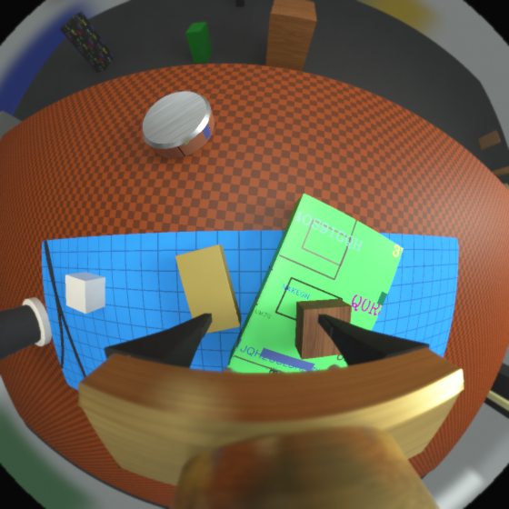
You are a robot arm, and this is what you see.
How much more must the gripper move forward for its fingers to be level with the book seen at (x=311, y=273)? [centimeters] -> 4 cm in the pointing direction.
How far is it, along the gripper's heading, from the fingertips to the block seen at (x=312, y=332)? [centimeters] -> Roughly 1 cm.
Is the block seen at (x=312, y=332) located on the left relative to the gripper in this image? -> no
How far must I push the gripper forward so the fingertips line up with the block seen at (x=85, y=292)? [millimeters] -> The block seen at (x=85, y=292) is 30 mm ahead.
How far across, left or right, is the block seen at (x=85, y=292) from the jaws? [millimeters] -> 201 mm left, roughly.
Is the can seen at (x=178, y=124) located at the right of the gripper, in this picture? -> no
